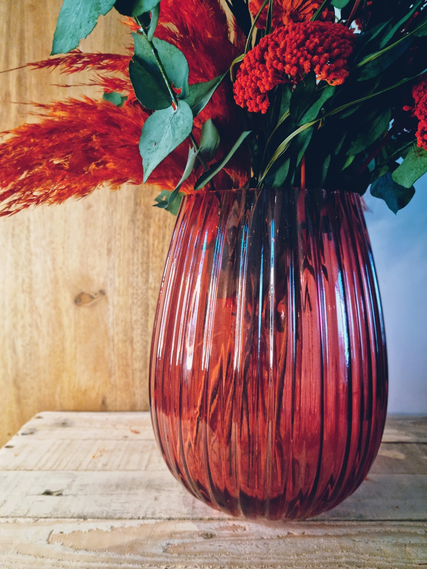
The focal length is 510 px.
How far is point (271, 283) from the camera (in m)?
0.399
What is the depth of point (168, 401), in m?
0.437
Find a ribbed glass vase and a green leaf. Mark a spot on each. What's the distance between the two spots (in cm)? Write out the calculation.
Ribbed glass vase: pixel (270, 353), depth: about 39.8 cm
Green leaf: pixel (164, 135), depth: about 36.5 cm
Difference across the image: about 17.8 cm
Depth difference = 39.8 - 36.5 = 3.3 cm
Total distance = sqrt(difference across the image^2 + depth difference^2) = sqrt(17.8^2 + 3.3^2) = 18.1 cm
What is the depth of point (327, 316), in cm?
40.3
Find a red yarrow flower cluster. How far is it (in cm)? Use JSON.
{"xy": [292, 60], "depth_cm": 34.1}
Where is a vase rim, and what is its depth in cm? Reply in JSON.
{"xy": [275, 189], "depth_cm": 40.7}
